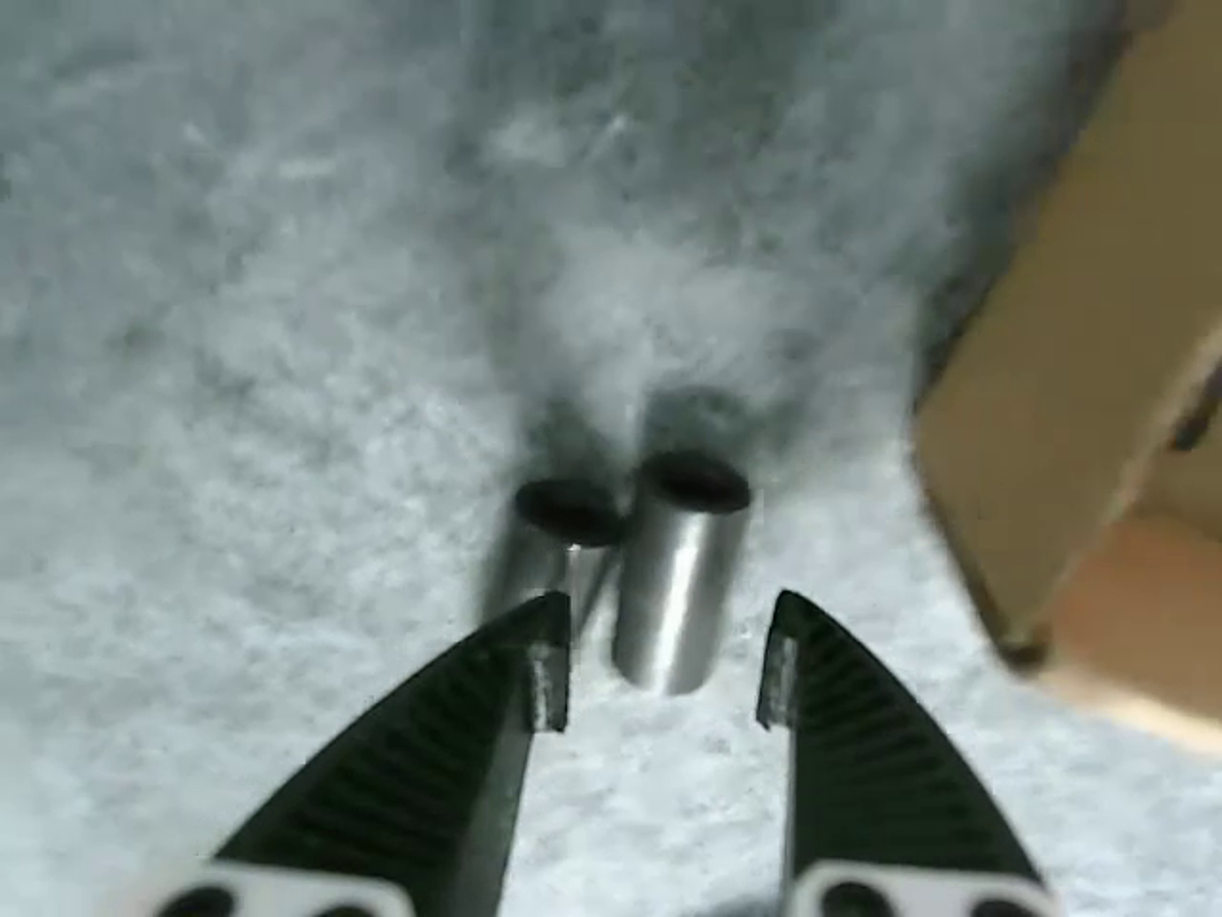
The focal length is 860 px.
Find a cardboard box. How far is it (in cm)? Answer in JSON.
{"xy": [1079, 520], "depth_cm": 8.1}
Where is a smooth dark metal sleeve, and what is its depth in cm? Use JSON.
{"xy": [694, 501], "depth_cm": 12.6}
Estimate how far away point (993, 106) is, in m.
0.11
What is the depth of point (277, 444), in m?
0.13
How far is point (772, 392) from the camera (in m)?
0.13
